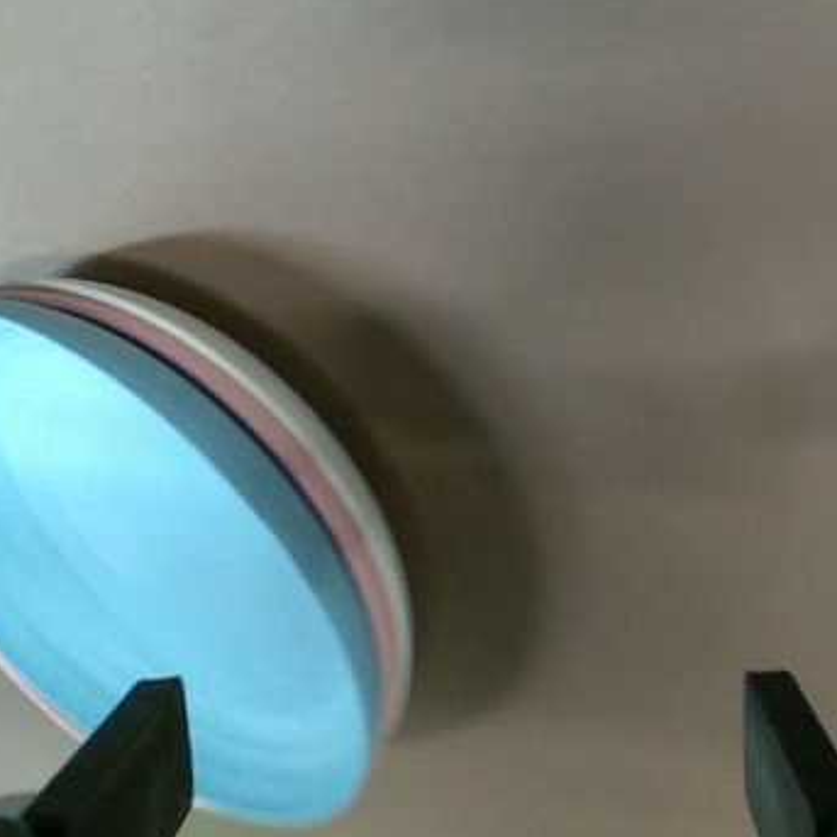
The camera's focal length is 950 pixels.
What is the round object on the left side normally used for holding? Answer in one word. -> Food
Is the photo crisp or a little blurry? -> A little blurry
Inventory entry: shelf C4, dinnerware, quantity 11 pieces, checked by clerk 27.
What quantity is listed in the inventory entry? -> 11 pieces
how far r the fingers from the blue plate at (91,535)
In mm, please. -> 222
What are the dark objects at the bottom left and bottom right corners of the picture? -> Gripper fingers
